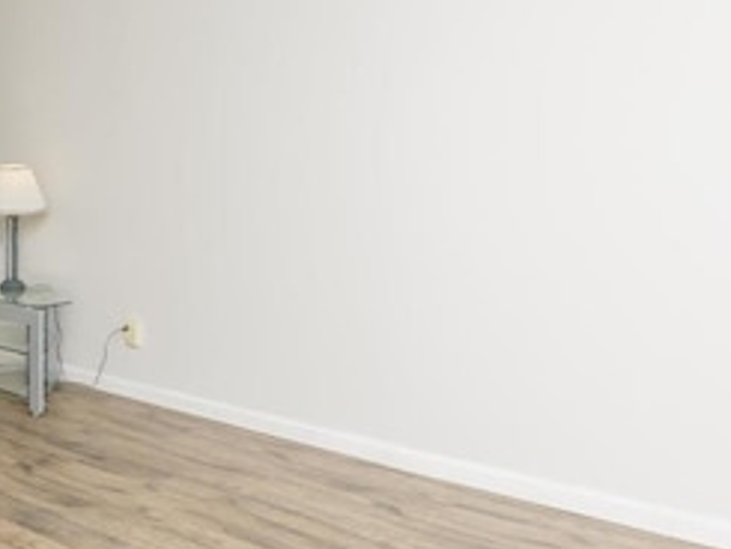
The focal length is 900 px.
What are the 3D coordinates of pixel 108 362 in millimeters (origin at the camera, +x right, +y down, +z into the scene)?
(-1380, 480, 4733)

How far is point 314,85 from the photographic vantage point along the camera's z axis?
391 cm

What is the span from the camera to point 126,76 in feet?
14.7

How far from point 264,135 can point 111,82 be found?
1.07 metres

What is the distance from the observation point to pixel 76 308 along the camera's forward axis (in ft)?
15.9

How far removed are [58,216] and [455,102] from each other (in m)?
2.45

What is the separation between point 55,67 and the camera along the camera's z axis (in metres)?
4.78

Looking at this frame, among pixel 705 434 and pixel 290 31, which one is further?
pixel 290 31

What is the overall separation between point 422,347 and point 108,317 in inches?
72.6

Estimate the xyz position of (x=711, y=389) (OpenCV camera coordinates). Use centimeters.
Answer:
(105, 34, 326)

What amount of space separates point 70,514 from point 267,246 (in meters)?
1.52

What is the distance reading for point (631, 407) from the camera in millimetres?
3380

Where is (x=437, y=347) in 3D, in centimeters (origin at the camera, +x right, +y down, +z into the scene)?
(25, 27, 371)

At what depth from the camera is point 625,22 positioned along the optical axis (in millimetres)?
3261

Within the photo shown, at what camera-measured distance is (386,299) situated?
12.5 feet

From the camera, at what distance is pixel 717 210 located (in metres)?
3.19

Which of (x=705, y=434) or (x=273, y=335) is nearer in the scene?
(x=705, y=434)

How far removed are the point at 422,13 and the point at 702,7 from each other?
979mm

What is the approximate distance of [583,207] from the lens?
3393 mm

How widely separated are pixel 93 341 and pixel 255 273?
1.21 metres
